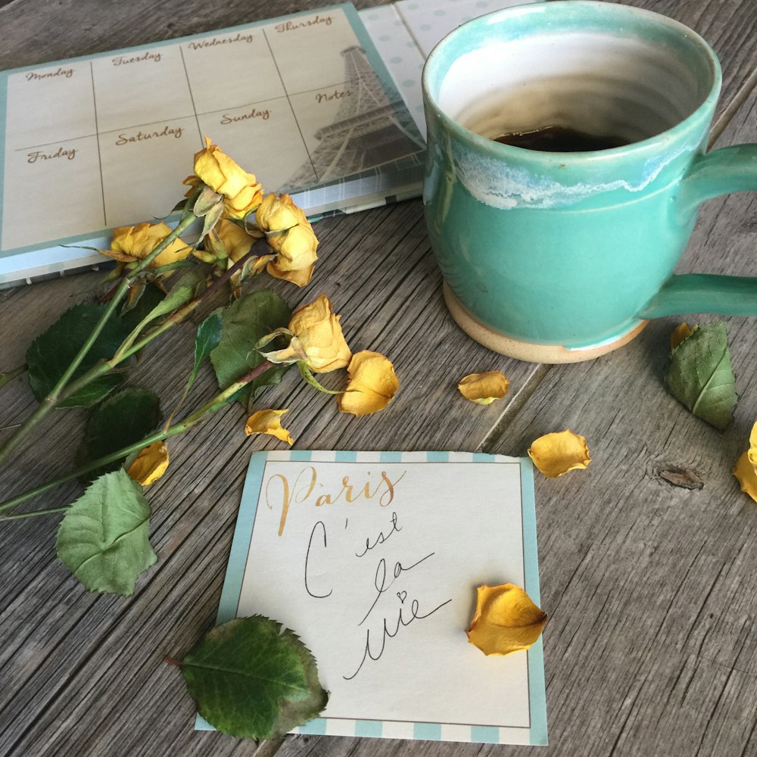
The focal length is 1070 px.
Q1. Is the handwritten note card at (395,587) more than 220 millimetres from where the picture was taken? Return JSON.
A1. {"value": true}

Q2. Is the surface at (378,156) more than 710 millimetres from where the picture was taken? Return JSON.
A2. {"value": false}

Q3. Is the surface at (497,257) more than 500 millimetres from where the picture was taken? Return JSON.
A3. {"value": false}

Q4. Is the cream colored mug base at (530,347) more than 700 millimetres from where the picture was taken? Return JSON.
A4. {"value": false}

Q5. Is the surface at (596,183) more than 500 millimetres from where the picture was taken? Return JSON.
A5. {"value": false}

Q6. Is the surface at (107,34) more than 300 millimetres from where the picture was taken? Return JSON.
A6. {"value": true}

